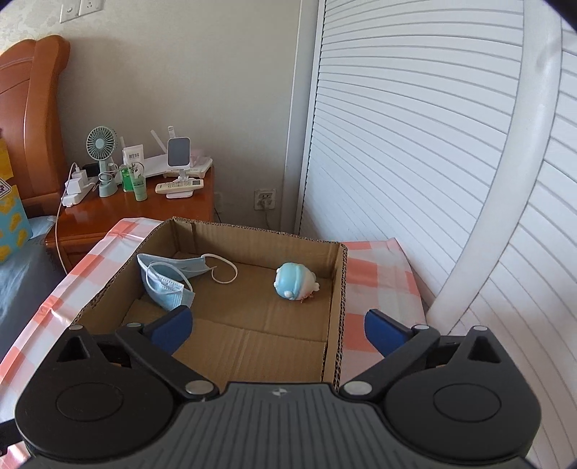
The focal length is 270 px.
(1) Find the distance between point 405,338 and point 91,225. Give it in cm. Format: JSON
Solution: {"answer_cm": 71.7}
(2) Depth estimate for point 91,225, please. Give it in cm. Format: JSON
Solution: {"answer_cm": 56.6}
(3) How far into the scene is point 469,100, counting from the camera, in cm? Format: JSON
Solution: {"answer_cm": 25.5}
